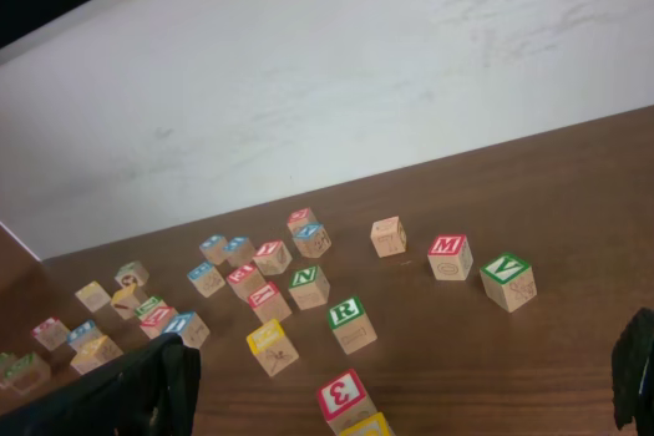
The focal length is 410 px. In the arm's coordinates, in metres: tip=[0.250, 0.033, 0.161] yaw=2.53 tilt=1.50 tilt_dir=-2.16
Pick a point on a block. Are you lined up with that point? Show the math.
Block: at (508, 282)
Going straight down, the gripper lands: below the image
Gap right in the image ≈ 0.046 m
Gap up in the image ≈ 0.179 m
Image right, in the arm's axes = (cos(yaw), sin(yaw)) = (cos(2.53), sin(2.53)) = (-0.819, 0.574)
Image up, in the arm's axes = (-sin(yaw), cos(yaw)) = (-0.574, -0.819)
Move = gap right × image right + gap up × image up = 0.046 × (-0.819, 0.574) + 0.179 × (-0.574, -0.819) = (-0.140, -0.120) m
Target = tip + move = (0.250, 0.033) + (-0.140, -0.120) = (0.110, -0.087) m
Length of the move = √((-0.140)² + (-0.120)²) = 0.184 m
Lined up (within 0.02 m)? 0.184 ≥ 0.02, so no
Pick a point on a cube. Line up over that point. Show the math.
Cube: at (447, 254)
Going straight down, the gripper lands: below the image
Gap right in the image ≈ 0.005 m
Gap up in the image ≈ 0.235 m
Image right, in the arm's axes = (cos(yaw), sin(yaw)) = (cos(2.53), sin(2.53)) = (-0.819, 0.574)
Image up, in the arm's axes = (-sin(yaw), cos(yaw)) = (-0.574, -0.819)
Move = gap right × image right + gap up × image up = 0.005 × (-0.819, 0.574) + 0.235 × (-0.574, -0.819) = (-0.139, -0.190) m
Target = tip + move = (0.250, 0.033) + (-0.139, -0.190) = (0.111, -0.157) m
Length of the move = √((-0.139)² + (-0.190)²) = 0.235 m
Lined up to begin with (within 0.02 m)? 0.235 ≥ 0.02, so no
